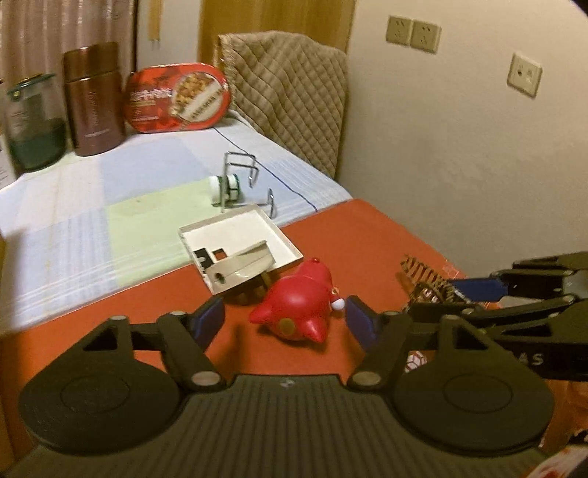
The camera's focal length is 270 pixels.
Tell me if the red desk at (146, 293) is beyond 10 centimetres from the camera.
yes

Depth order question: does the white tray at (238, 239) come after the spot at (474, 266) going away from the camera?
no

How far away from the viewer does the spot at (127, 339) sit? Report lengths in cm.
7.3 centimetres

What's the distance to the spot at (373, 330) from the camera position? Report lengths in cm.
10.6 centimetres

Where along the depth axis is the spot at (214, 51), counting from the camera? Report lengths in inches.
20.1 inches

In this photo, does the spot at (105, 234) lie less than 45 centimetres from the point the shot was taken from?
yes

